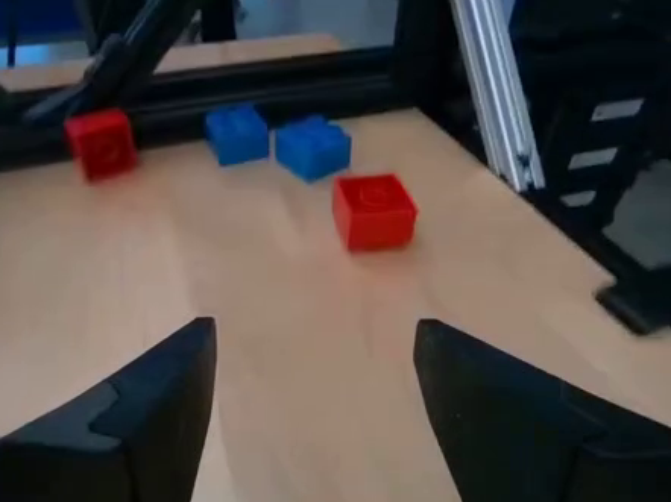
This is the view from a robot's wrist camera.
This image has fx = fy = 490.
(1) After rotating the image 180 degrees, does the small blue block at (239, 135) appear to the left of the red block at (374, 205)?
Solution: no
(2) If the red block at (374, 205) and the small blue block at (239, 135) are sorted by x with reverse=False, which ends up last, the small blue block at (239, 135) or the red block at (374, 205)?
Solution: the red block
